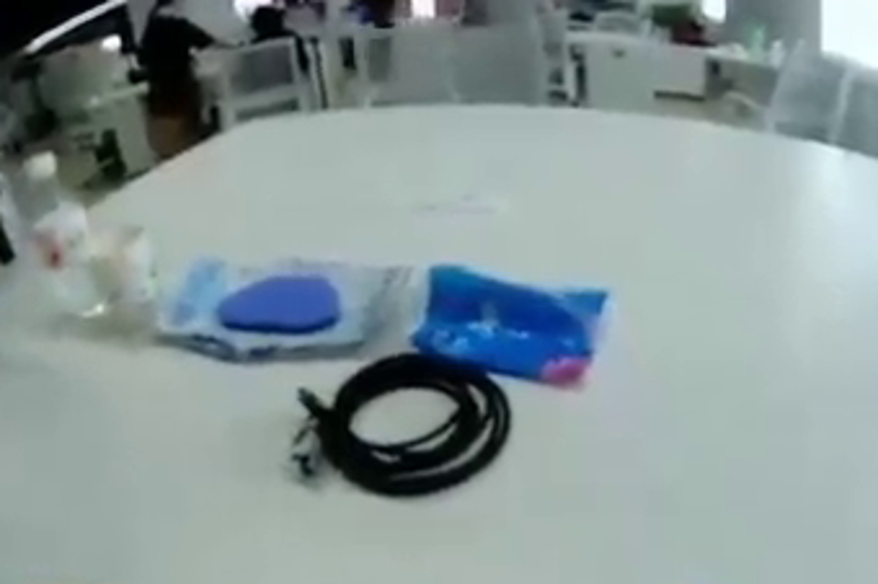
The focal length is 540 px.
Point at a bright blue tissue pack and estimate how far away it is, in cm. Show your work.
Pixel: (484, 321)
Edge pixels: (425, 312), (596, 340)
Size in the image = √((596 - 425)² + (340 - 312)²) = 173 px
Real size ≈ 12.4 cm
Depth = focal length · real size / size in the image = 540 · 12.4 / 173 = 38.7 cm
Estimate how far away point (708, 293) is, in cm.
39.8
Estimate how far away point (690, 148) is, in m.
0.73
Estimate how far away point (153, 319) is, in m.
0.48
